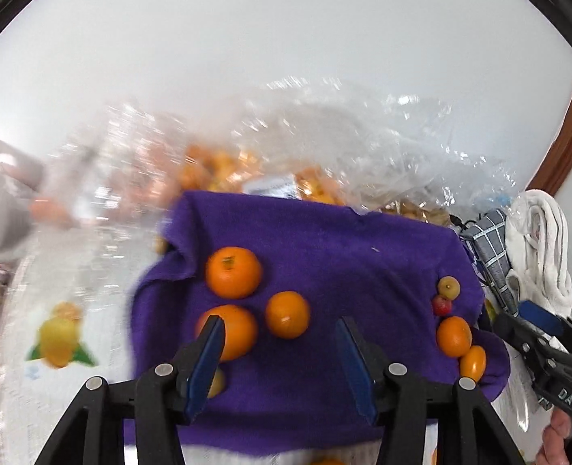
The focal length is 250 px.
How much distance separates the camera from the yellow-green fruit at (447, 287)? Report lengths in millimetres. Approximately 220 mm.
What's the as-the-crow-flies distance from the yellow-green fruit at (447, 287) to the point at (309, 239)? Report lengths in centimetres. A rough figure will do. Looks like 16 cm.
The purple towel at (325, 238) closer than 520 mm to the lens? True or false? True.
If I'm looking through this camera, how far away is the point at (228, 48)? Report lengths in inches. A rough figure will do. The point at (228, 48) sits about 9 in away.
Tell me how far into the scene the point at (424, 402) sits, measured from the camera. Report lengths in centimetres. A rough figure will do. About 5 cm from the camera.
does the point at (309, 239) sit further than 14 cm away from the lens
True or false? True.
